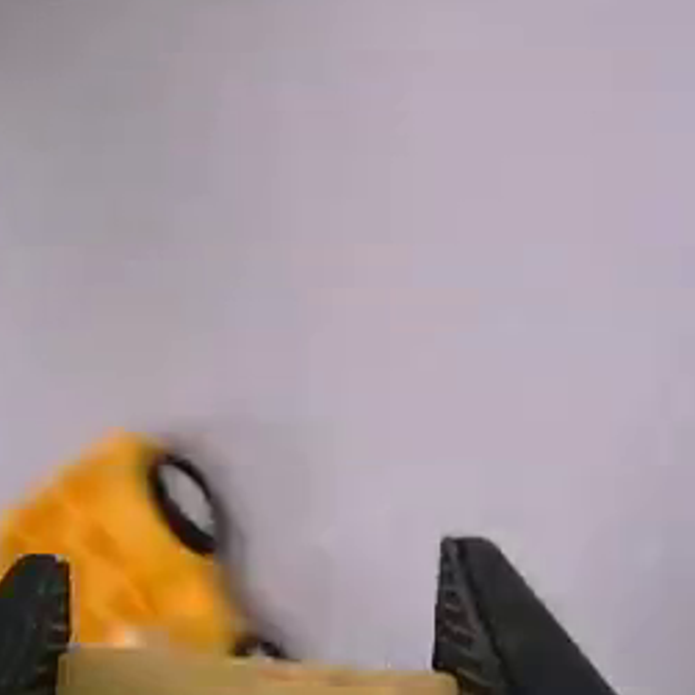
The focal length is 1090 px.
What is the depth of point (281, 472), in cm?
26.9
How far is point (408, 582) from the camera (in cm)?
24.8
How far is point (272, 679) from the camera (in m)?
0.083
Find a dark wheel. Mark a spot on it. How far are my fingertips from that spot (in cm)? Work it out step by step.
Where the fingertips would meet: pixel (269, 610), depth ≈ 9.5 cm
Dark wheel: pixel (186, 502), depth ≈ 27.7 cm
Ahead = object depth - fingertip depth = 27.7 - 9.5 = 18.2 cm
Right of the fingertips ≈ -2.0 cm
Down from the fingertips ≈ 3.9 cm
Total distance = sqrt(ahead^2 + right^2 + down^2) = sqrt(18.2^2 + (-2.0)^2 + 3.9^2) = 18.7 cm
